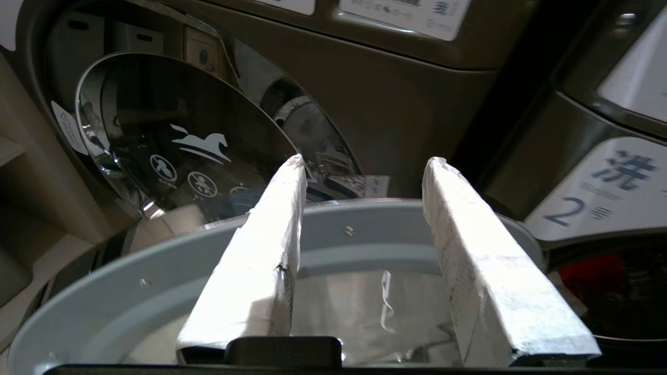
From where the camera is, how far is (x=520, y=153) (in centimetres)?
36.0

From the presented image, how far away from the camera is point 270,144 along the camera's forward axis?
454 millimetres

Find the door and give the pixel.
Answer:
(201, 125)

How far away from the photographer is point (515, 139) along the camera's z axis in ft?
1.170

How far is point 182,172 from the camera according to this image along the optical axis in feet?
1.887

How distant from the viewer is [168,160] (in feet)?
1.847

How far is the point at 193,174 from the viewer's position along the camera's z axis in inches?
22.48
